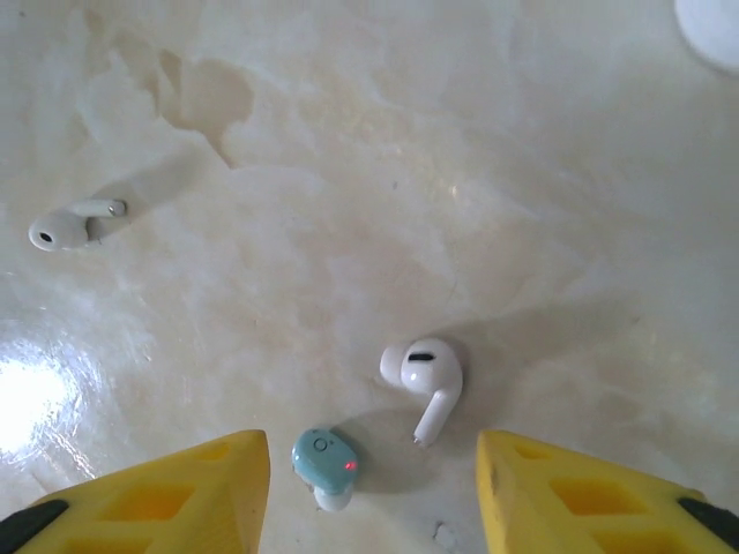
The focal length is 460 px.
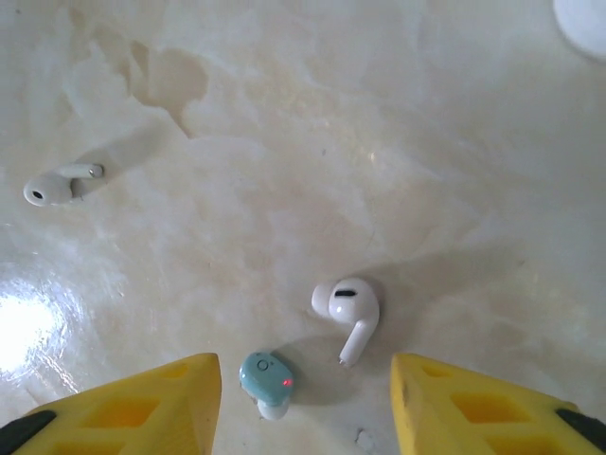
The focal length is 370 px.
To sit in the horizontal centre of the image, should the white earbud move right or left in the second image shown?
right
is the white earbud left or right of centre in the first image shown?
left
